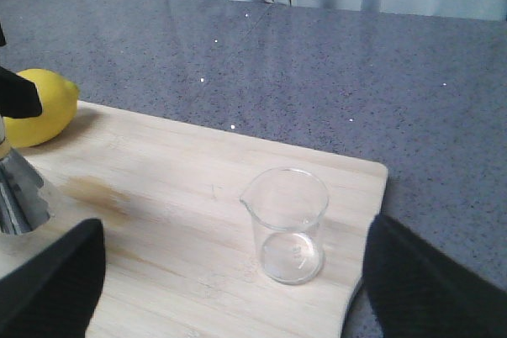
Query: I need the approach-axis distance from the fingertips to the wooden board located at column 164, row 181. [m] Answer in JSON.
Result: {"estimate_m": 0.222}
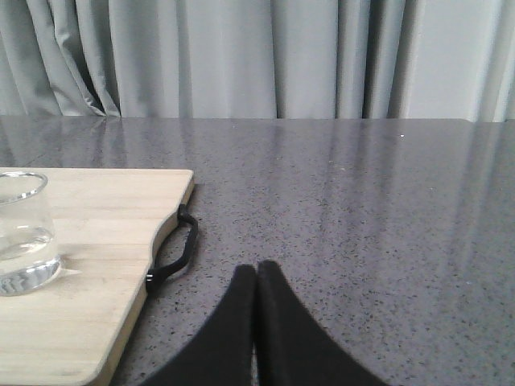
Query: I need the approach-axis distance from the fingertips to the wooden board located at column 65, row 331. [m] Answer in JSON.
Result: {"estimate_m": 0.073}
